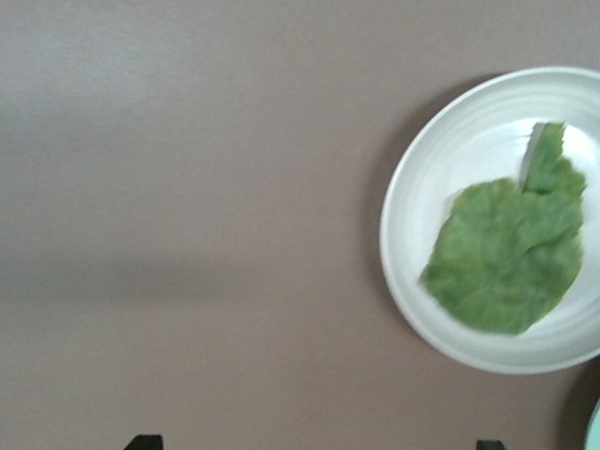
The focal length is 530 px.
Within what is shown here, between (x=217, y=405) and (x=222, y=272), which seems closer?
(x=222, y=272)

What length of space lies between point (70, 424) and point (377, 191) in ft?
0.948

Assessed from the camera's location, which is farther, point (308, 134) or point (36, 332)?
point (36, 332)

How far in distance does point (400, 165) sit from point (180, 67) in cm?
14.7

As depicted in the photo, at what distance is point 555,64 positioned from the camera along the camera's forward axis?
31.8cm

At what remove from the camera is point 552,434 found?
0.375m

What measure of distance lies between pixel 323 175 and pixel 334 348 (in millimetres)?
124

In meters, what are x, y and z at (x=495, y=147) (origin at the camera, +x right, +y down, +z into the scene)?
(0.122, -0.048, 0.324)

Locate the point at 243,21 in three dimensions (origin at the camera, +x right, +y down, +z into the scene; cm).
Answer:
(-3.3, -12.2, 33.0)

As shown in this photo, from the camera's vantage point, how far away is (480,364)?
340mm

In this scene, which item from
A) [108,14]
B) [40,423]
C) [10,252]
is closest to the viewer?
[108,14]

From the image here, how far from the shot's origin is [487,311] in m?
0.344

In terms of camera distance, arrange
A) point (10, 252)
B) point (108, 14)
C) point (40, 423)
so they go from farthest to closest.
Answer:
point (40, 423) → point (10, 252) → point (108, 14)

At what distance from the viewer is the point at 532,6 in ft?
1.025

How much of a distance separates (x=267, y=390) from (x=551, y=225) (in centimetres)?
22.9

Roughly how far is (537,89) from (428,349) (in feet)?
0.616

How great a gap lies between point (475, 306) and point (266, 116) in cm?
18.4

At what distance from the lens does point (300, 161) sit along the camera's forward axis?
0.346 meters

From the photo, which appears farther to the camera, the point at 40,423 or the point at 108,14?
the point at 40,423

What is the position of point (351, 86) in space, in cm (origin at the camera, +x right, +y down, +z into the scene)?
(3.2, -8.5, 33.3)

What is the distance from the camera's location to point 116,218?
36.5cm

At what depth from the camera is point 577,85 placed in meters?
0.302

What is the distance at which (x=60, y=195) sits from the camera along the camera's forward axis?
1.195 ft
